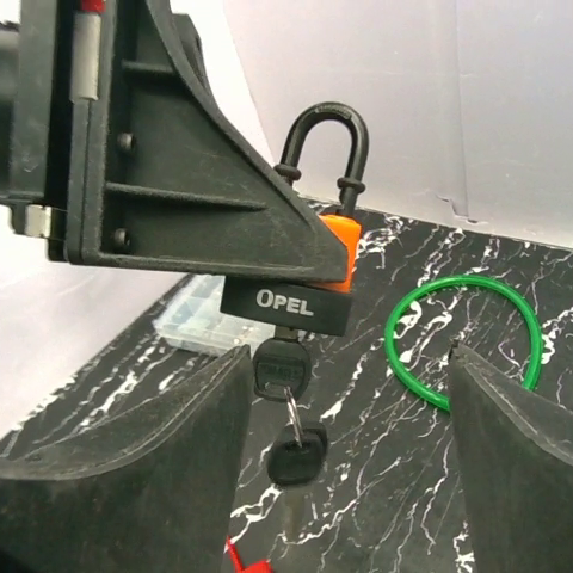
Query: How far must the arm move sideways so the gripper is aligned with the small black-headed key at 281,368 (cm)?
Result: Left: 1.9cm.
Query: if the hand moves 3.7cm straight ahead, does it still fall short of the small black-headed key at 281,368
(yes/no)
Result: No.
